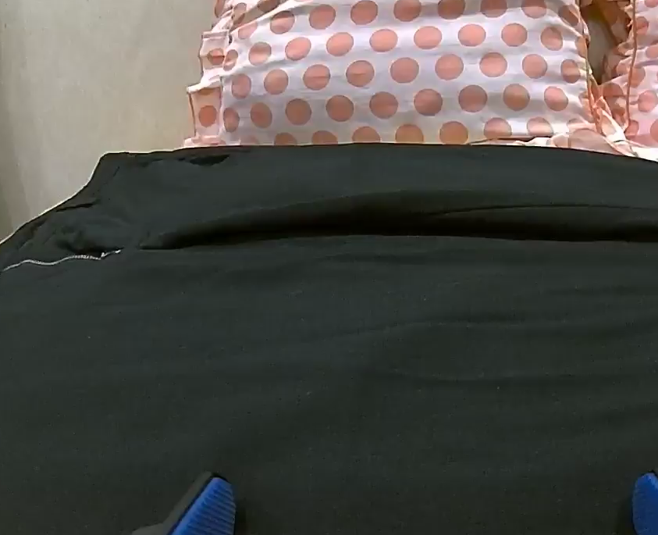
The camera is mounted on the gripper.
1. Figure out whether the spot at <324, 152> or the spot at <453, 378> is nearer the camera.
spot at <453, 378>
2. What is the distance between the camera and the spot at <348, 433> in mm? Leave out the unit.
128
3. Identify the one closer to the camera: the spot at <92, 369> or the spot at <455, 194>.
spot at <92, 369>
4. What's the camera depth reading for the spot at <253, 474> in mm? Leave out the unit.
119
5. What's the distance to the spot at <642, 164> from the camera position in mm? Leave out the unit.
334
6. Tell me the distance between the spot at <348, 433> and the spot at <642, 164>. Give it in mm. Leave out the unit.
354
